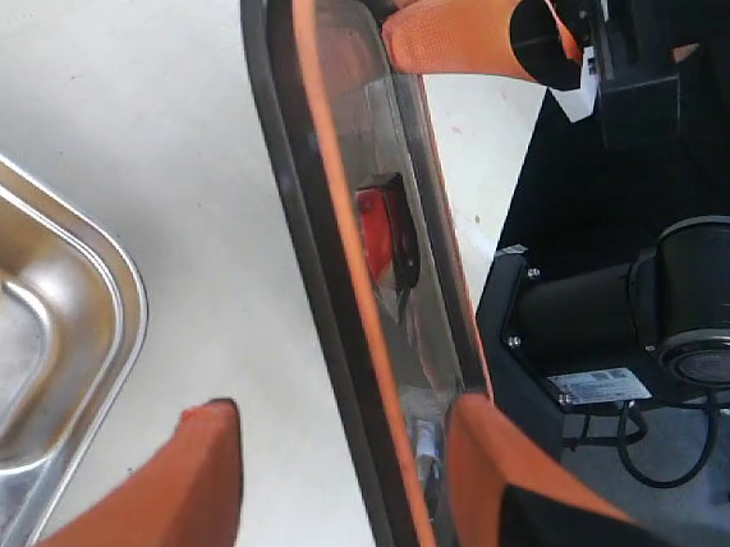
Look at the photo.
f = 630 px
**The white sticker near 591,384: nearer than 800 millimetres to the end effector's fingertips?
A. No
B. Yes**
B

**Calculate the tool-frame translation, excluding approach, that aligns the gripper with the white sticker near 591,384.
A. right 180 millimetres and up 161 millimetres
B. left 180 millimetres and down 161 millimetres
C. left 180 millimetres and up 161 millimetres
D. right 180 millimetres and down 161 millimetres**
D

